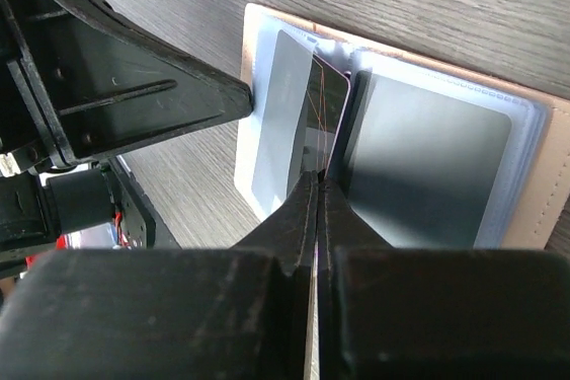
### Do I correct left or right to get aligned with the card holder at (563, 146)?
For the card holder at (563, 146), it's right.

### How far off is the card holder at (563, 146) from whoever took this picture?
0.099 metres, roughly.

